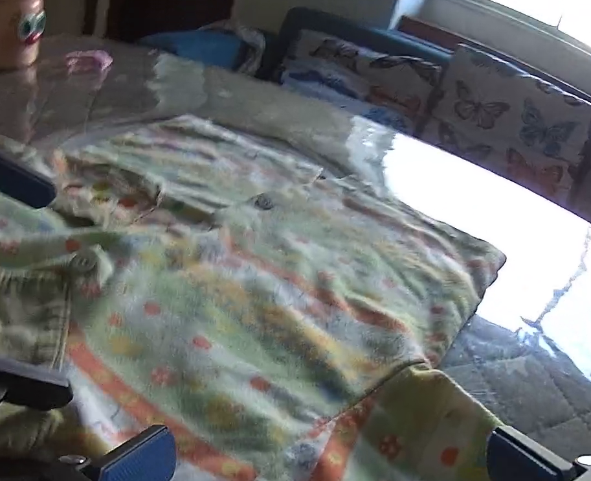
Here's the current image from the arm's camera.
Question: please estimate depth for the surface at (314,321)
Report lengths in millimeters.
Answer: The camera is 247 mm from the surface at (314,321).

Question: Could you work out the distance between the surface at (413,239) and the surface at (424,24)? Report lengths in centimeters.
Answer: roughly 198.5 cm

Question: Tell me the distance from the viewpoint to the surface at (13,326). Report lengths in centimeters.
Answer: Roughly 18.9 cm.

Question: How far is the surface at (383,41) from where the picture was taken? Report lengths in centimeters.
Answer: Estimated at 179.8 cm.

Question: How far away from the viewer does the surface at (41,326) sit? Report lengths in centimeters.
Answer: Somewhere near 19.3 cm.

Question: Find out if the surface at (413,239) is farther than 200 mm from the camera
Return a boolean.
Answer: true

